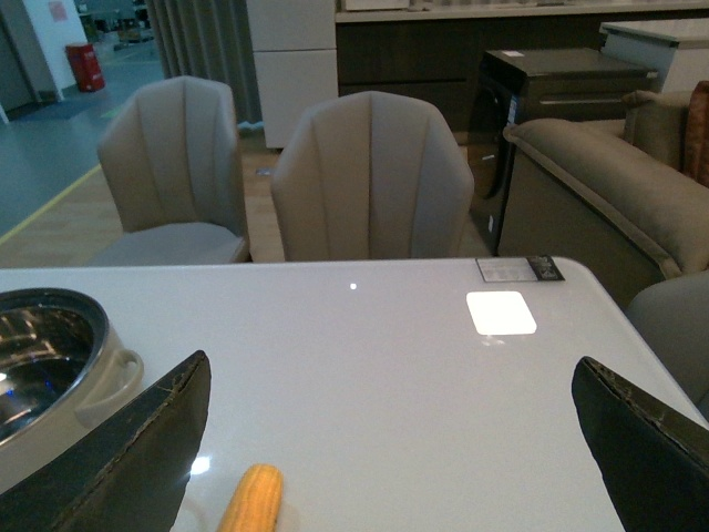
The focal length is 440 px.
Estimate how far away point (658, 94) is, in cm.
139.8
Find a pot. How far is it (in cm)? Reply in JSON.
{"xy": [62, 355], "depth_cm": 49.3}
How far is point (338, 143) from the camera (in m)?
1.019
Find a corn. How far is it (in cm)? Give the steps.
Pixel: (252, 510)
Edge pixels: (233, 495), (279, 506)
Size in the image = sqrt((279 - 233)**2 + (506 - 495)**2) = 47 px
Physical size ~ 4.2 cm
Depth = focal length * physical size / size in the image = 440 * 4.2 / 47 = 39.3 cm
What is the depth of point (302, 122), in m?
0.998
